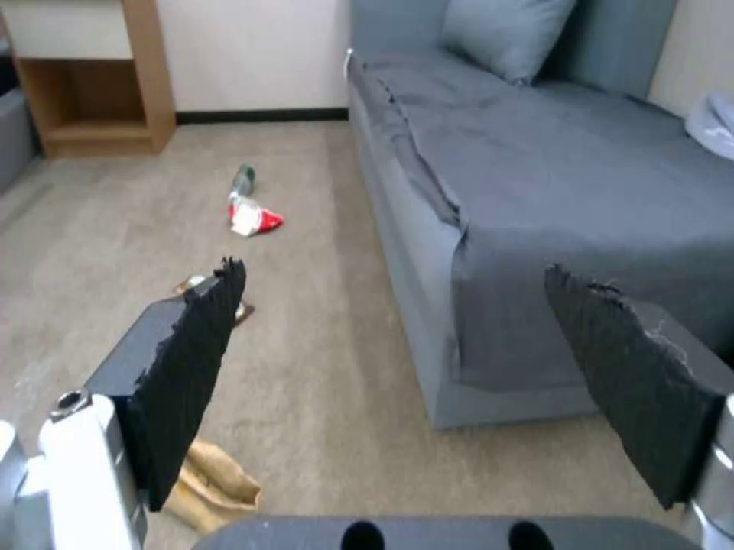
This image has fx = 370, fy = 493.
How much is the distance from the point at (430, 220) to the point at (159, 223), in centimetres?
Roughly 91.6 centimetres.
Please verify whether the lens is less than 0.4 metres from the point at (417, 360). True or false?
false
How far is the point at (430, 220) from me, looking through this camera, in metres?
Roughly 0.565 metres from the viewpoint.
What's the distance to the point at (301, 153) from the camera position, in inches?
It's roughly 60.8 inches from the lens.
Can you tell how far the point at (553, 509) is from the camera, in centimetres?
Roughly 57.2 centimetres.
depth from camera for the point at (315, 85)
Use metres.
Looks like 1.791 metres.
